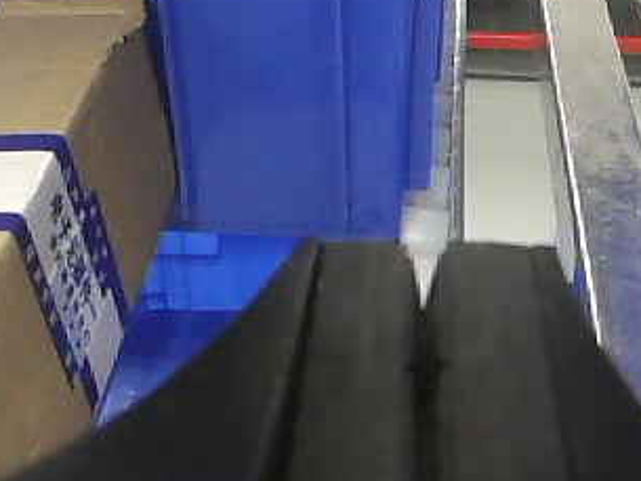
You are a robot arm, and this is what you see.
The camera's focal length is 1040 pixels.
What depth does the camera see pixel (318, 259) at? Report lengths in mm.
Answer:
About 114 mm from the camera.
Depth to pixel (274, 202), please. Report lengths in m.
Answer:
Depth: 0.444 m.
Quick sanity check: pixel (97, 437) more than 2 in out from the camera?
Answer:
yep
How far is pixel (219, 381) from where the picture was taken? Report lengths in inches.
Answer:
Its depth is about 3.5 in.
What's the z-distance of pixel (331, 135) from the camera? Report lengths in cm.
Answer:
Approximately 41.9 cm.
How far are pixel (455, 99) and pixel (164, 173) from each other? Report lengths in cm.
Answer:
Approximately 17.0 cm.
